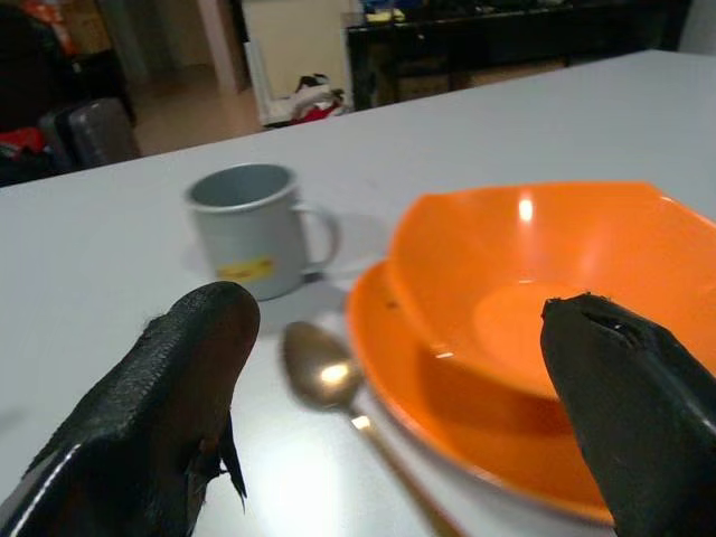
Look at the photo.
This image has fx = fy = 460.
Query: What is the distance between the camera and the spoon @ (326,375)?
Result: ~24.1cm
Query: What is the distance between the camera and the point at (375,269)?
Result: ~31.2cm
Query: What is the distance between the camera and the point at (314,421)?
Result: ~23.2cm
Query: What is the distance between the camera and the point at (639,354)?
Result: ~6.9cm
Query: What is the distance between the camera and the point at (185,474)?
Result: ~6.8cm
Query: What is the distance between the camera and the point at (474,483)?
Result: ~19.9cm
